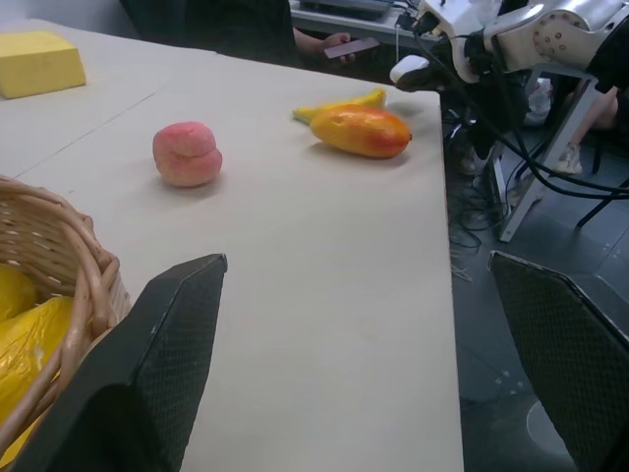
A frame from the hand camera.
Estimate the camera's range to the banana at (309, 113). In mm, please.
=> 468 mm
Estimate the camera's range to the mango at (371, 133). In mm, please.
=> 413 mm
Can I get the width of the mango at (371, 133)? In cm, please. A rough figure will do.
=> 5 cm
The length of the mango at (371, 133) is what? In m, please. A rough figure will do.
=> 0.11 m
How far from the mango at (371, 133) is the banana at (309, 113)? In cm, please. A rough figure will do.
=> 9 cm
